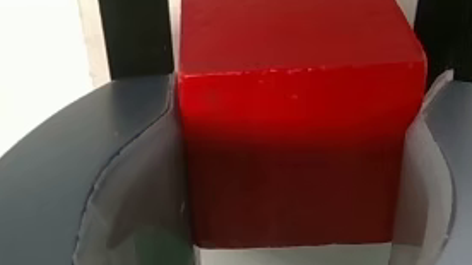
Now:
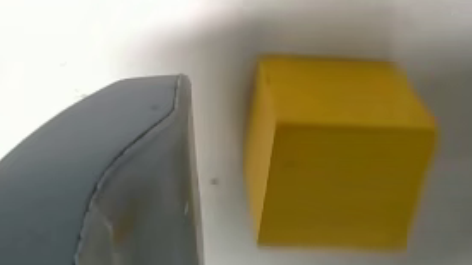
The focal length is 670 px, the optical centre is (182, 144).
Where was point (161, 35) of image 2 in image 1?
out of view
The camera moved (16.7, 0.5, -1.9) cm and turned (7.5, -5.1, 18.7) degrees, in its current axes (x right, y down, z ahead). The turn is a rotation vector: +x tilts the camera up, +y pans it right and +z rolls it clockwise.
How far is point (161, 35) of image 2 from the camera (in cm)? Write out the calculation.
In image 1: out of view, so can't triangulate
Depth ~ 18.7 cm
